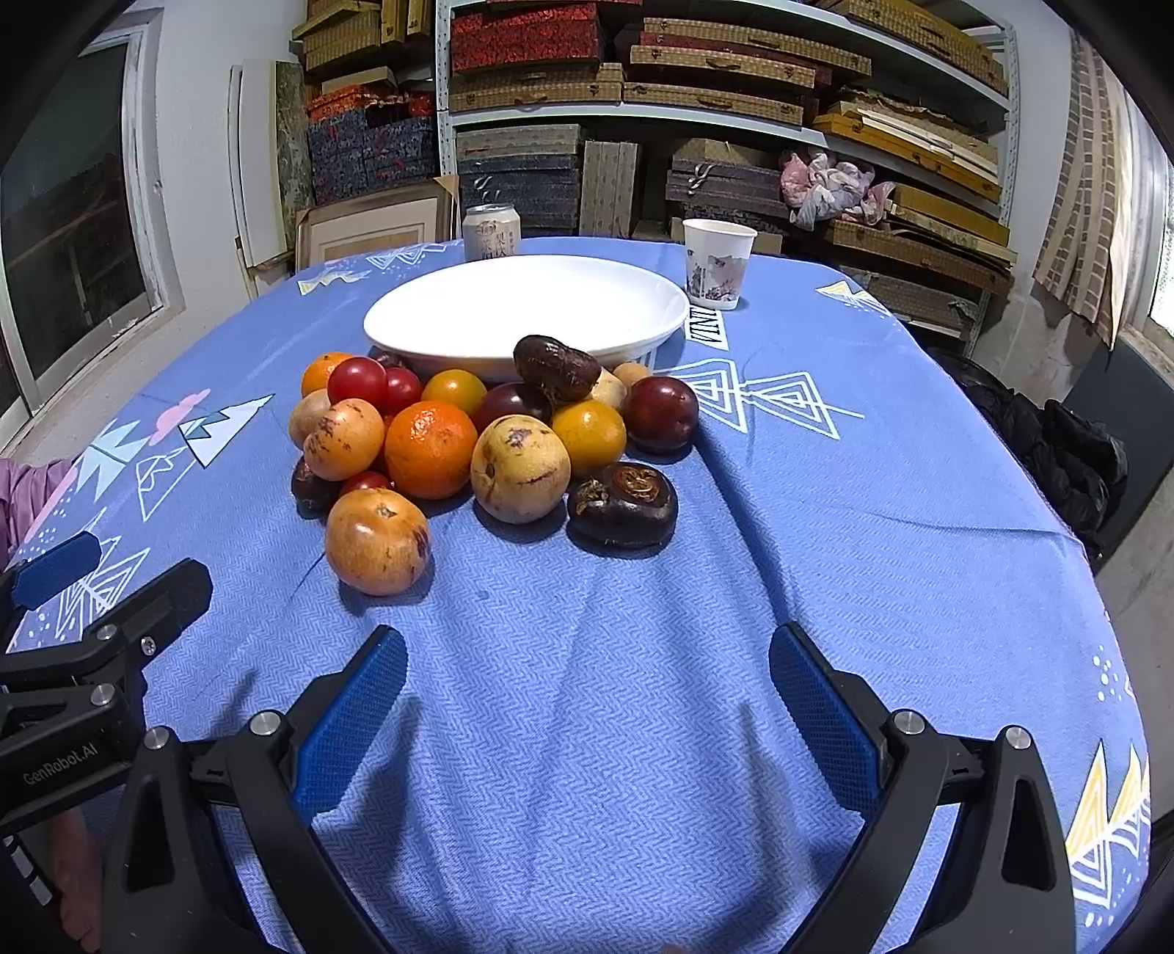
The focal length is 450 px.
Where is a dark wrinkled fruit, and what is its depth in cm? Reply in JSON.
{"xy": [625, 505], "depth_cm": 18.0}
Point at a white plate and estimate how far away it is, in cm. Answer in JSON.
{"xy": [462, 316], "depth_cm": 36.2}
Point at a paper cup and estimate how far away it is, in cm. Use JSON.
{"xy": [715, 246], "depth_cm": 35.8}
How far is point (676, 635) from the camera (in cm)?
15.9
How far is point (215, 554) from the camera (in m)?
0.18
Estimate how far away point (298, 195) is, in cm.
113.8
